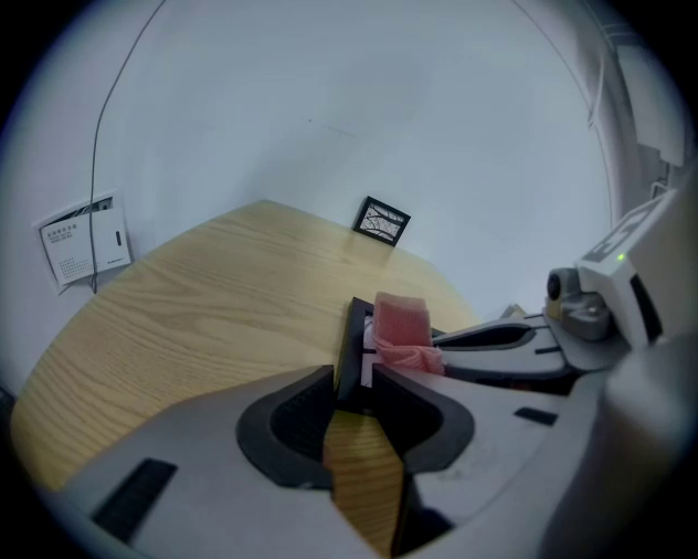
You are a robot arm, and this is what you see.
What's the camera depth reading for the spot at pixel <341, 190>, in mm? 435 mm
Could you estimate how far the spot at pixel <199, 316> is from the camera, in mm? 102 mm
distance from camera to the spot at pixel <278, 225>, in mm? 304 mm
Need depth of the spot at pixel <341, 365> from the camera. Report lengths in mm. 112 mm
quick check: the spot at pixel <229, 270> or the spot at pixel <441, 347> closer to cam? the spot at pixel <441, 347>
